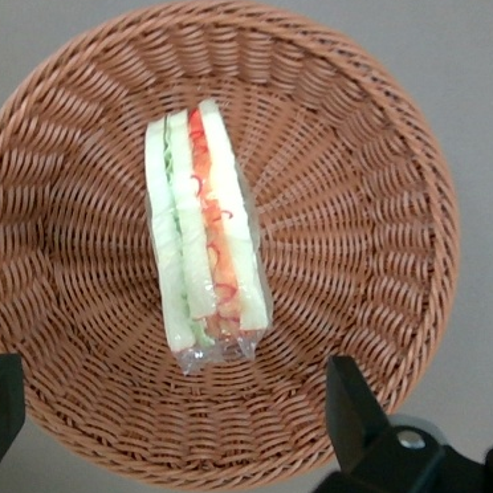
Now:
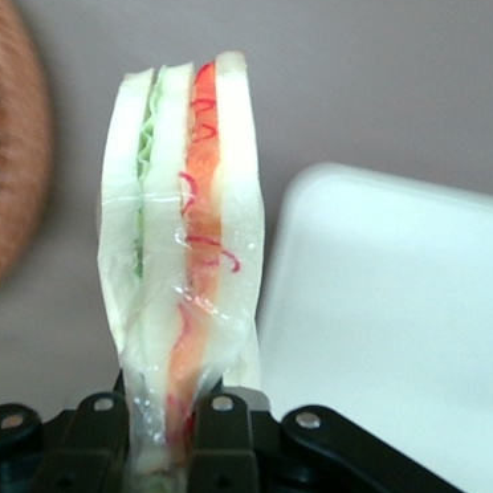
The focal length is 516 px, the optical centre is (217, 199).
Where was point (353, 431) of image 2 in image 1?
on the gripper
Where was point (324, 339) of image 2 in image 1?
out of view
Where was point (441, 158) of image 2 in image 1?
out of view
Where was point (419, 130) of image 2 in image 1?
out of view
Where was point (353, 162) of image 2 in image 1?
out of view
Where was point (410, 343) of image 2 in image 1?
out of view
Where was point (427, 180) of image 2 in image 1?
out of view
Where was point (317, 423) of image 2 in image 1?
on the gripper
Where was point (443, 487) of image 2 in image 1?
on the gripper
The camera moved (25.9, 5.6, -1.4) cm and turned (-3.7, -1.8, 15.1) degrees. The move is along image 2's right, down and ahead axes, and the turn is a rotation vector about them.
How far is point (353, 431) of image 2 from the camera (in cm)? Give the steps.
Same point in image 1: it moves with the camera, so can't triangulate
Estimated depth ≈ 10.5 cm
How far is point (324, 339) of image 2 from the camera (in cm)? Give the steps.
Same point in image 1: out of view, so can't triangulate
Estimated depth ≈ 39.8 cm
